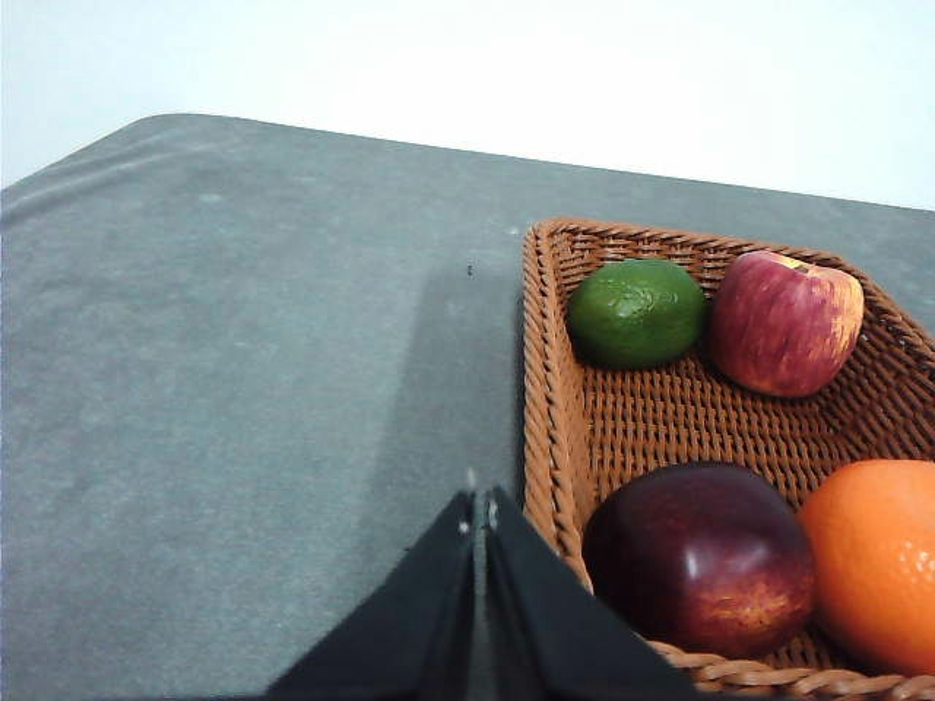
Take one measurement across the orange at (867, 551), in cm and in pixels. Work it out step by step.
Real size ≈ 6.5 cm
Edges: (867, 460), (867, 659)
Size in pixels = 659 − 460 = 199 px
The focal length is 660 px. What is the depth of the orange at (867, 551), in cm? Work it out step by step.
Distance = focal length × real size / size in pixels = 660 × 6.5 / 199 = 21.6 cm
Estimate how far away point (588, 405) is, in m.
0.333
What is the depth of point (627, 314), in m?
0.332
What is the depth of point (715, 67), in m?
0.659
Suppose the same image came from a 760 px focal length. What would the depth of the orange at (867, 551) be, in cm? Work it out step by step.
Distance = focal length × real size / size in pixels = 760 × 6.5 / 199 = 24.8 cm
